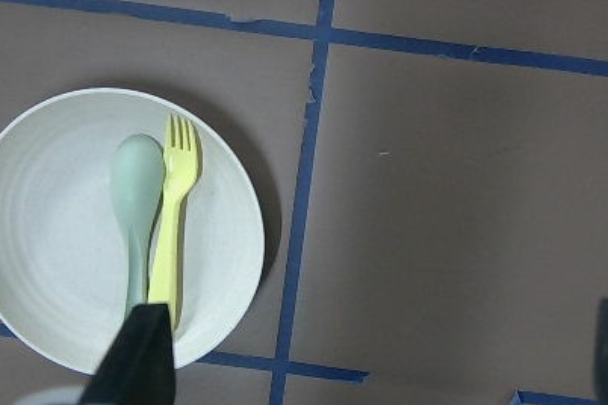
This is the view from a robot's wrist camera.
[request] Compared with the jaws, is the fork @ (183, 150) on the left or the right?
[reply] Left
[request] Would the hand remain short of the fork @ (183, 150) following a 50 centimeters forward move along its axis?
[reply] No
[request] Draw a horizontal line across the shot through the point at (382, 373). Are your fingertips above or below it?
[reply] Above
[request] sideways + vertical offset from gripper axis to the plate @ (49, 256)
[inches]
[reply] Left: 8.5 inches, then down: 4.1 inches
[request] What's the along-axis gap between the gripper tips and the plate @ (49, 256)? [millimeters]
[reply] ~317 millimeters
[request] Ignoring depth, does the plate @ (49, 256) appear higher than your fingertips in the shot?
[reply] Yes
